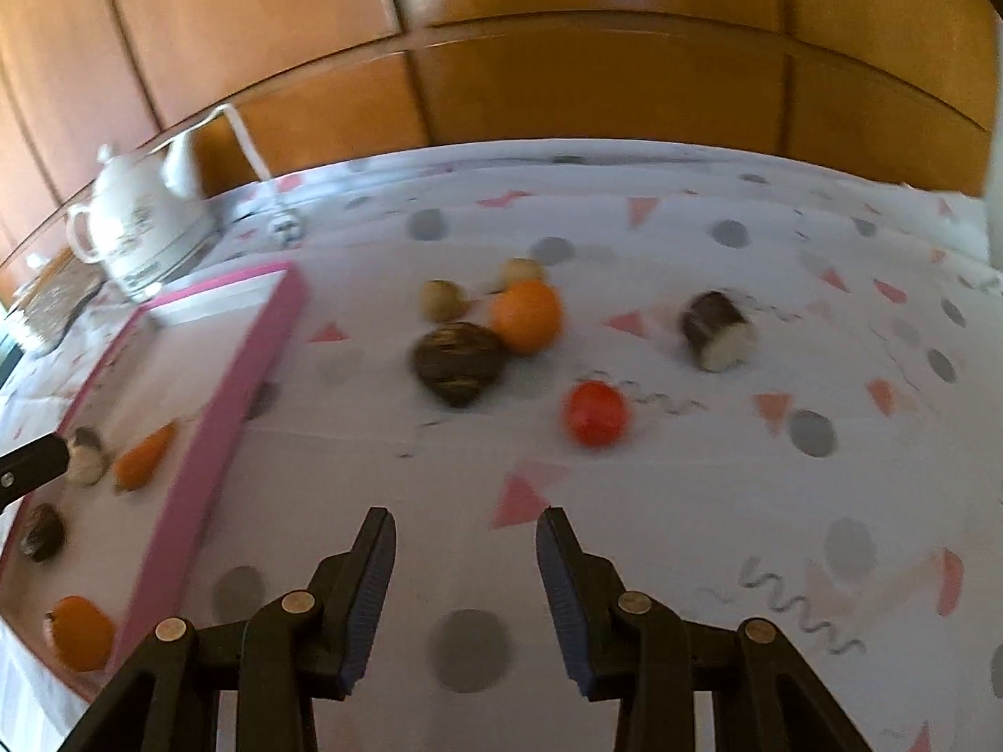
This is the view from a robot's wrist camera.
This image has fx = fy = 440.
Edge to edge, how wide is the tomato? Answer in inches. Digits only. 1.1
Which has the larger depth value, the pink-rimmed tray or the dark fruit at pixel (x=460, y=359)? pink-rimmed tray
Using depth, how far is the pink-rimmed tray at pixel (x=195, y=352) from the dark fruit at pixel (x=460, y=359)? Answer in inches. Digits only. 8.5
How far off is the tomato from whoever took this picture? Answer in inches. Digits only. 6.9
